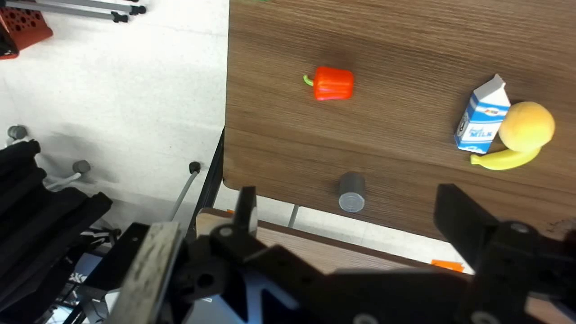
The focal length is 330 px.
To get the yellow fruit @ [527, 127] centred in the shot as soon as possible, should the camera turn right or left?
right
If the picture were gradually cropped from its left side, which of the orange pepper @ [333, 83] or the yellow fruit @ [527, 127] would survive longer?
the yellow fruit
